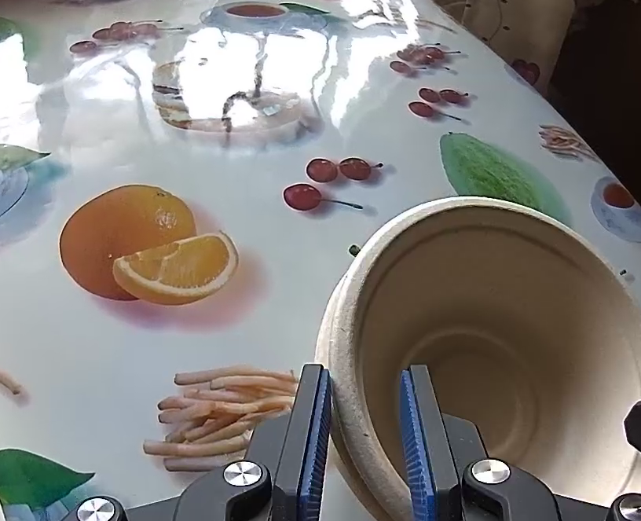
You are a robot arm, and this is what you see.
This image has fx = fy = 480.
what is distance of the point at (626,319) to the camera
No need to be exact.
Looking through the camera, the point at (626,319) is about 159 millimetres away.
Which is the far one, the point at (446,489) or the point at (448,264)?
Of the point at (446,489) and the point at (448,264), the more distant from the viewpoint is the point at (448,264).
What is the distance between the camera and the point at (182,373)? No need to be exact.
Relative to the camera, the point at (182,373) sits at a depth of 178 millimetres.
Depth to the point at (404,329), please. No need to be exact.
In this image, the depth of the point at (404,329) is roughly 171 millimetres.
